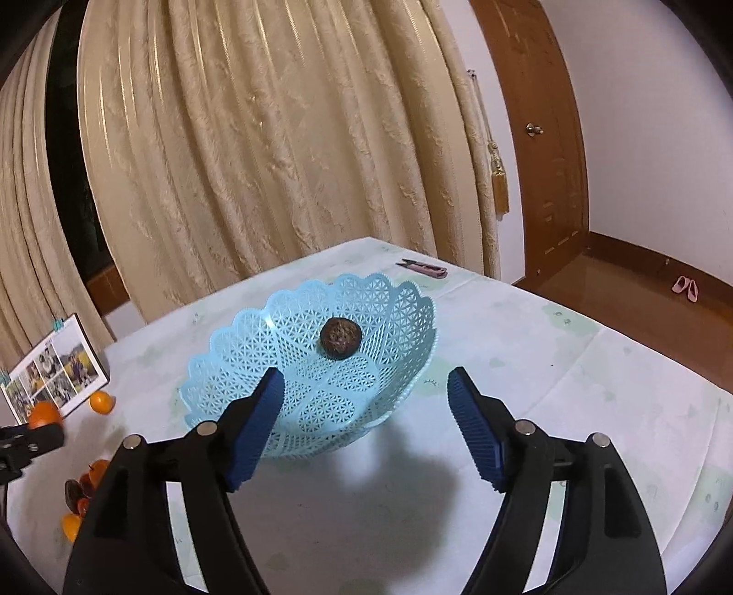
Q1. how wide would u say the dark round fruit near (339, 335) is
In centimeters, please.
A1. Approx. 4 centimetres.

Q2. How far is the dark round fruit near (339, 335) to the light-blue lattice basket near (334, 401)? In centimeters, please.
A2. Approx. 7 centimetres.

